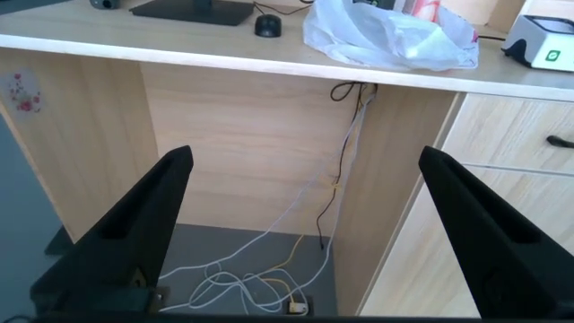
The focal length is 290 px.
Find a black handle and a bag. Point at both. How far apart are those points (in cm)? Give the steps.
Black handle: at (554, 140), depth ≈ 48.0 cm
Bag: at (369, 36), depth ≈ 40.8 cm
Gap in the image plane ≈ 35.7 cm
Depth gap = 48.0 - 40.8 = 7.2 cm
Total distance = sqrt(gap in the image plane^2 + depth gap^2) = sqrt(35.7^2 + 7.2^2) = 36.4 cm
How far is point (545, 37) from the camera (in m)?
0.477
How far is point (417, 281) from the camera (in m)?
0.735
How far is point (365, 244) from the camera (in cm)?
84.9
